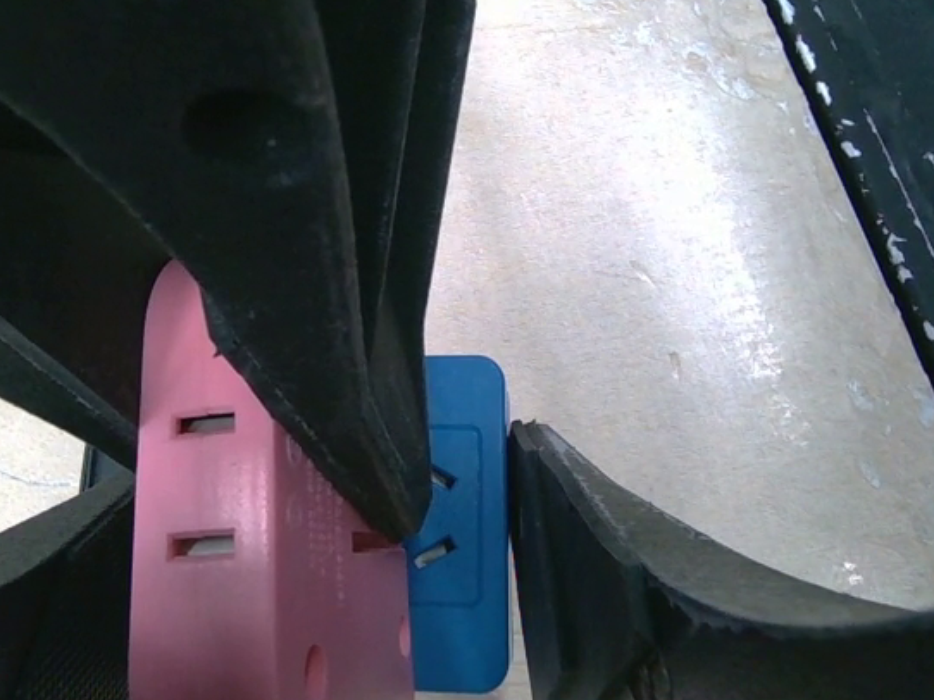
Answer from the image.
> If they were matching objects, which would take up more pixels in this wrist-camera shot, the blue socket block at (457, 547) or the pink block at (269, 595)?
the pink block
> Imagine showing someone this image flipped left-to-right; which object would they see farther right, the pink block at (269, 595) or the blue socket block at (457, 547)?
the pink block
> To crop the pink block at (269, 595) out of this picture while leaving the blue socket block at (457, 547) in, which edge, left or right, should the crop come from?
left
